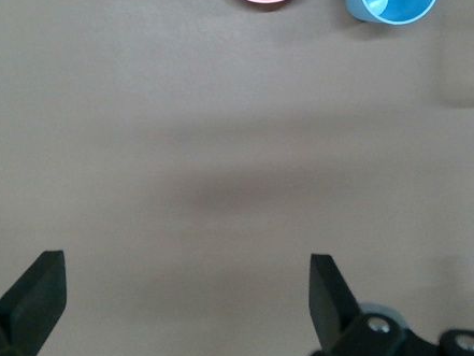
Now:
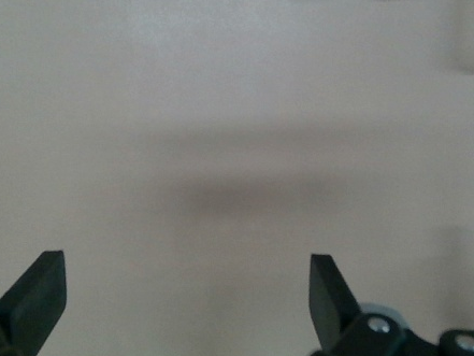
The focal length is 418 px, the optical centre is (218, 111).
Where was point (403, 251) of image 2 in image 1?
[397, 282]
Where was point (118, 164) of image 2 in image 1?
[115, 209]
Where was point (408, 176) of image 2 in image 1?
[399, 210]
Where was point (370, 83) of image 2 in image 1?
[356, 121]
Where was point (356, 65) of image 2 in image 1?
[342, 104]
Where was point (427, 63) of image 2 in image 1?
[411, 100]
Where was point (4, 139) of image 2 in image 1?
[3, 190]
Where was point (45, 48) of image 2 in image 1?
[39, 101]
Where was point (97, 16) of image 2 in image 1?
[87, 68]
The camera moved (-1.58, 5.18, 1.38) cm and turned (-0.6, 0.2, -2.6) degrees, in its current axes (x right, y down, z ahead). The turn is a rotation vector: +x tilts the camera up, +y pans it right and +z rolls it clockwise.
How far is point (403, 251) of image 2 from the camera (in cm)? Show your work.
In image 1: (397, 282)
Lens distortion: small
Without the rotation = (397, 282) rotated by (0.6, -0.2, 2.6) degrees = (387, 285)
Parallax in y = 285 - 251 = 34 px
Pixels from centre = 285 - 111 = 174 px
Depth = (focal length * move down - pixels from centre * move ahead) / parallax = (418 * 5.18 - 174 * 1.38) / 34 = (2165.24 - 240.12) / 34 = 1925.12 / 34 = 56.6 cm
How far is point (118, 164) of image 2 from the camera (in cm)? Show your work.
In image 1: (115, 209)
Lens distortion: small
Without the rotation = (115, 209) rotated by (0.6, -0.2, 2.6) degrees = (109, 200)
Parallax in y = 200 - 164 = 36 px
Pixels from centre = 200 - 111 = 89 px
Depth = (focal length * move down - pixels from centre * move ahead) / parallax = (418 * 5.18 - 89 * 1.38) / 36 = (2165.24 - 122.82) / 36 = 2042.42 / 36 = 56.7 cm
